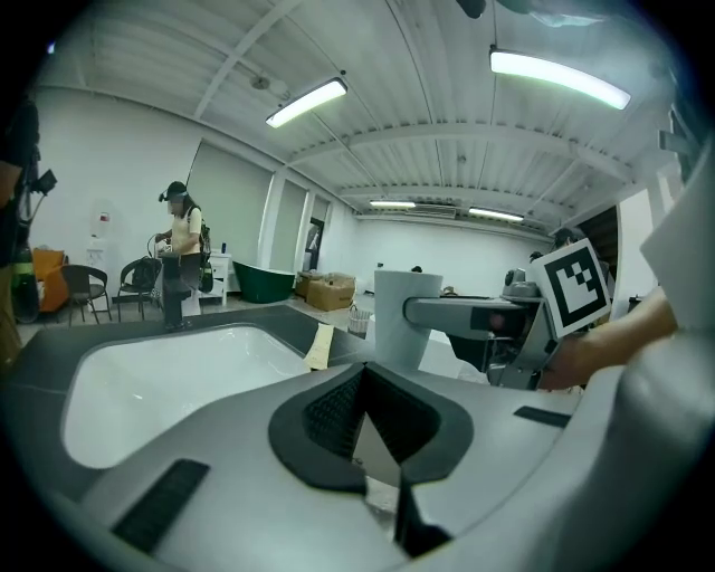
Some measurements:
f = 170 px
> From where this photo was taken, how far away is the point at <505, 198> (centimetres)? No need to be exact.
It's about 249 centimetres away.
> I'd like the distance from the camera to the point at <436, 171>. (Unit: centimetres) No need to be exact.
Somewhere near 263 centimetres.
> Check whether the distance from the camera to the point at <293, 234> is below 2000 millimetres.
no
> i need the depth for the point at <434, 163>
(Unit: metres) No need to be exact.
2.42 metres from the camera.
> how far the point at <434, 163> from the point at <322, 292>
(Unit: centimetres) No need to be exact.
They're about 306 centimetres apart.
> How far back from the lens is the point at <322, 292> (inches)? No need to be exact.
121 inches, roughly.
